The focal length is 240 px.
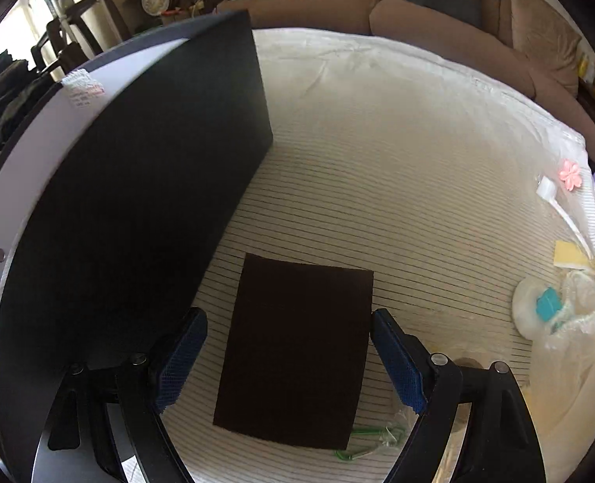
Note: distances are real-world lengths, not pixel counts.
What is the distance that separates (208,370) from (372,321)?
10.0 centimetres

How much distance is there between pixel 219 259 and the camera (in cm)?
15.3

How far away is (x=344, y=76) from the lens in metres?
0.23

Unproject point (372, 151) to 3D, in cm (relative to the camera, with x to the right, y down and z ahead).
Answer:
(6.3, -7.5, 18.2)

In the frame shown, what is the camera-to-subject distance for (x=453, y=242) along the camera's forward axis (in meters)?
0.15

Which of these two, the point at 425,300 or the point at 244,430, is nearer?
the point at 244,430

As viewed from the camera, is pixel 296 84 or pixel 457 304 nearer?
pixel 457 304

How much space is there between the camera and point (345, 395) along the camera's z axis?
0.10 meters

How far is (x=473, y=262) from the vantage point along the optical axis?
141mm

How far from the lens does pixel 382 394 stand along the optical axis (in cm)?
11.3

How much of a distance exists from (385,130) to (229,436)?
266 millimetres

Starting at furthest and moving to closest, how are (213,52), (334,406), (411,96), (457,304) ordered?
(411,96)
(457,304)
(334,406)
(213,52)

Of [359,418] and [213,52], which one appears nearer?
[213,52]

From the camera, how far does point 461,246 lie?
5.75 inches

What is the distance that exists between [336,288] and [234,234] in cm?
8.0

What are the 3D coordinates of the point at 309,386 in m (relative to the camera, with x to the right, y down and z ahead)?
(0.006, 0.070, 0.100)

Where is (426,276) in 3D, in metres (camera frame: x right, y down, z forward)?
(0.085, 0.023, 0.140)

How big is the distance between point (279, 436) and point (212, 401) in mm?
50

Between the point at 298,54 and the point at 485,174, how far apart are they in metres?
0.28

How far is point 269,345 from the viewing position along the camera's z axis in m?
0.11

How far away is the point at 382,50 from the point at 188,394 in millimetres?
450

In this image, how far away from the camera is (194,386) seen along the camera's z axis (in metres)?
0.12

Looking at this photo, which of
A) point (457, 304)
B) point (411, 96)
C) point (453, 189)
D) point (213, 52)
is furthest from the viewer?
point (411, 96)
